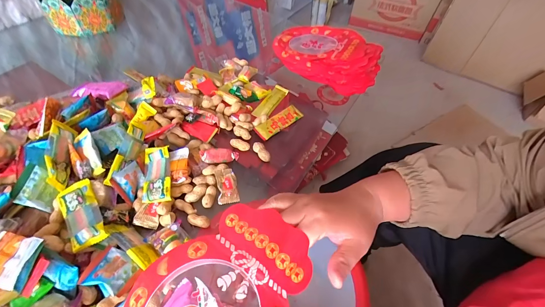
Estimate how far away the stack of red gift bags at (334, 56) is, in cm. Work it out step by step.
Opposite edges: (275, 37), (374, 83)
Actual size ≈ 25.0 cm
Apparent size = √((374 - 275)² + (83 - 37)²) = 109 px
Focal length ≈ 260 px
Depth = focal length · actual size / apparent size = 260 · 25.0 / 109 = 59.6 cm
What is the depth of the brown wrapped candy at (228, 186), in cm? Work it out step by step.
Opposite edges: (223, 168), (229, 203)
Actual size ≈ 5.5 cm
Apparent size = √((229 - 223)² + (203 - 168)²) = 36 px
Depth = focal length · actual size / apparent size = 260 · 5.5 / 36 = 39.7 cm
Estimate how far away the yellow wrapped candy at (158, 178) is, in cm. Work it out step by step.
Opposite edges: (156, 147), (156, 202)
Actual size ≈ 8.0 cm
Apparent size = 202 - 147 = 55 px
Depth = focal length · actual size / apparent size = 260 · 8.0 / 55 = 37.8 cm
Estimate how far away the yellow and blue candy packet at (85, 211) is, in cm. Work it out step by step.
Opposite edges: (73, 183), (92, 245)
Actual size ≈ 8.0 cm
Apparent size = √((92 - 73)² + (245 - 183)²) = 65 px
Depth = focal length · actual size / apparent size = 260 · 8.0 / 65 = 32.0 cm
